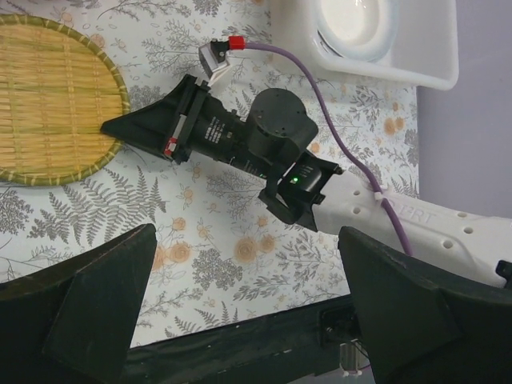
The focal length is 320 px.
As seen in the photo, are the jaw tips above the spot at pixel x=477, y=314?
yes
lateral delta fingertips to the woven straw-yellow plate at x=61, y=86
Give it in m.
left: 0.214 meters
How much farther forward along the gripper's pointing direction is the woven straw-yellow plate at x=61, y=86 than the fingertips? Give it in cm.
23.7 centimeters
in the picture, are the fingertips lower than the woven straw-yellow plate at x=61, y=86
yes
